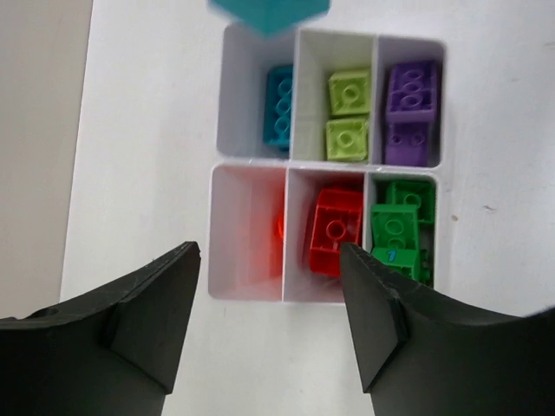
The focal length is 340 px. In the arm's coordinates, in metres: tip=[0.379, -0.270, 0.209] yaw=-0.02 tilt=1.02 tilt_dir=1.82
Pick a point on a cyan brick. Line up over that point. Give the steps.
Cyan brick: pixel (279, 117)
Where the gripper would land: (327, 245)
Error right in the picture ≈ -0.049 m
Error up in the picture ≈ 0.108 m
Picture right, in the arm's axes = (cos(yaw), sin(yaw)) = (cos(-0.02), sin(-0.02)) = (1.000, -0.020)
Picture up, in the arm's axes = (-sin(yaw), cos(yaw)) = (0.020, 1.000)
Move = error right * picture right + error up * picture up = -0.049 * (1.000, -0.020) + 0.108 * (0.020, 1.000) = (-0.047, 0.109) m
New position = tip + move = (0.379, -0.270) + (-0.047, 0.109) = (0.332, -0.161) m
Distance to move = sqrt((-0.047)^2 + 0.109^2) = 0.119 m
Lined up before moving (within 0.02 m)? 0.119 >= 0.02, so no
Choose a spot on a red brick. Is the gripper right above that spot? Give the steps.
Red brick: pixel (334, 230)
Where the gripper would land: (327, 245)
Error right in the picture ≈ 0.004 m
Error up in the picture ≈ 0.010 m
Picture right, in the arm's axes = (cos(yaw), sin(yaw)) = (cos(-0.02), sin(-0.02)) = (1.000, -0.020)
Picture up, in the arm's axes = (-sin(yaw), cos(yaw)) = (0.020, 1.000)
Move = error right * picture right + error up * picture up = 0.004 * (1.000, -0.020) + 0.010 * (0.020, 1.000) = (0.004, 0.010) m
New position = tip + move = (0.379, -0.270) + (0.004, 0.010) = (0.383, -0.260) m
Distance to move = sqrt(0.004^2 + 0.010^2) = 0.011 m
Lined up (within 0.02 m)? 0.011 < 0.02, so yes
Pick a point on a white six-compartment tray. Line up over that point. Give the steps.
White six-compartment tray: pixel (249, 268)
Where the gripper would land: (327, 245)
Error right in the picture ≈ -0.072 m
Error up in the picture ≈ -0.019 m
Picture right, in the arm's axes = (cos(yaw), sin(yaw)) = (cos(-0.02), sin(-0.02)) = (1.000, -0.020)
Picture up, in the arm's axes = (-sin(yaw), cos(yaw)) = (0.020, 1.000)
Move = error right * picture right + error up * picture up = -0.072 * (1.000, -0.020) + (-0.019) * (0.020, 1.000) = (-0.072, -0.018) m
New position = tip + move = (0.379, -0.270) + (-0.072, -0.018) = (0.307, -0.288) m
Distance to move = sqrt((-0.072)^2 + (-0.018)^2) = 0.074 m
Lined up before moving (within 0.02 m)? 0.074 >= 0.02, so no
